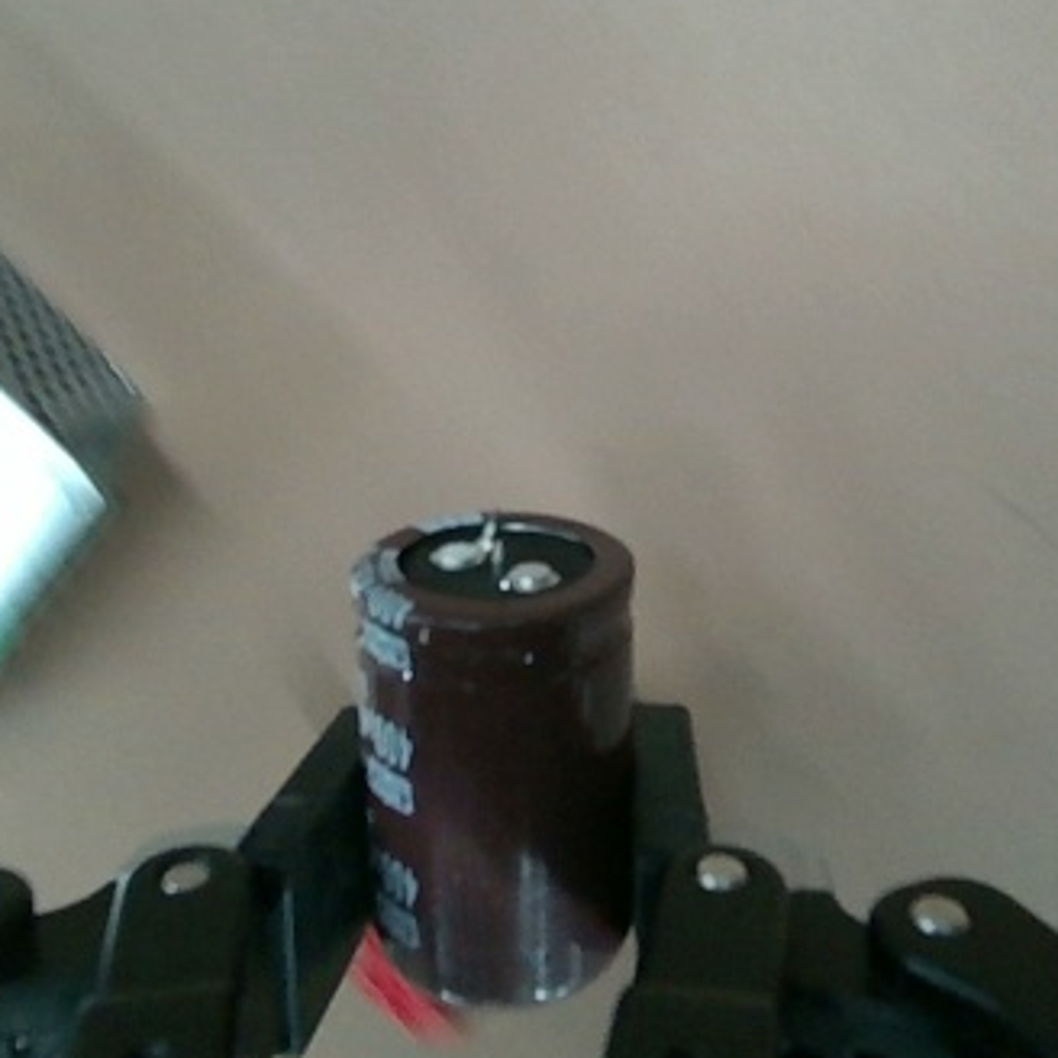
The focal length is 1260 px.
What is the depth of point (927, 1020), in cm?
10.3
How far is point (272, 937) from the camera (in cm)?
11.5
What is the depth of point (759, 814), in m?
0.274
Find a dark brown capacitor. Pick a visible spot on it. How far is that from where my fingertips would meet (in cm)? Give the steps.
Where the fingertips would meet: at (502, 819), depth ≈ 16.4 cm
Dark brown capacitor: at (495, 704), depth ≈ 12.2 cm
Ahead = object depth - fingertip depth = 12.2 - 16.4 = -4.2 cm
Right of the fingertips ≈ 0.2 cm
Down from the fingertips ≈ -2.7 cm
Straight-line distance = sqrt(ahead^2 + right^2 + down^2) = sqrt((-4.2)^2 + 0.2^2 + (-2.7)^2) = 5.0 cm
